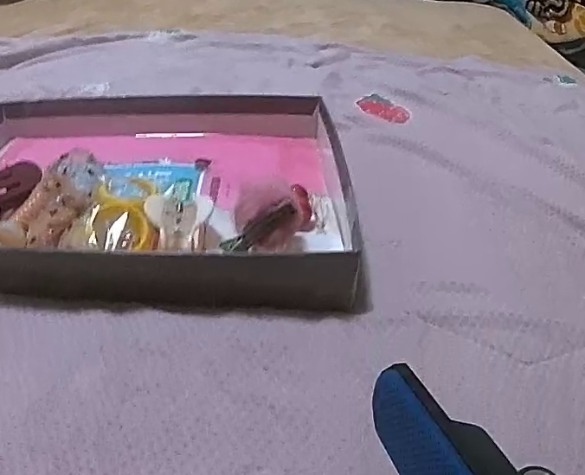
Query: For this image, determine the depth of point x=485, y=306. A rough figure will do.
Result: 12in
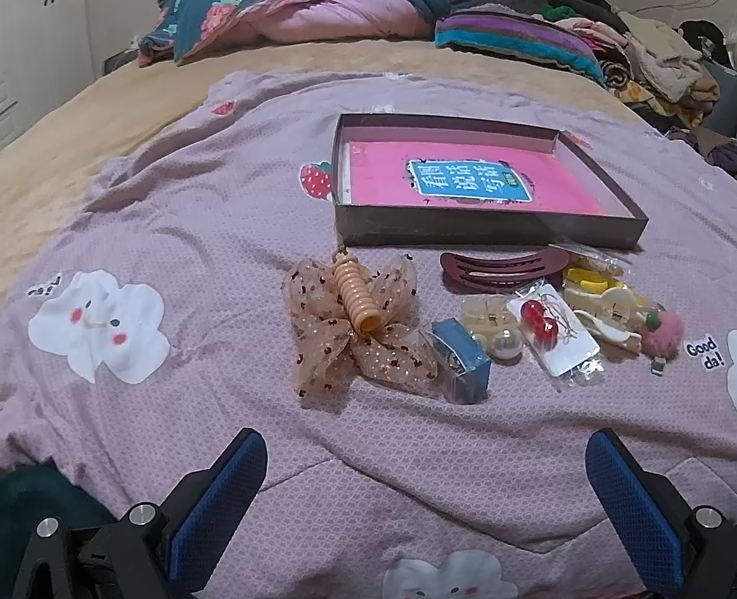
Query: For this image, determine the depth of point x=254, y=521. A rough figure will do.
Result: 7in
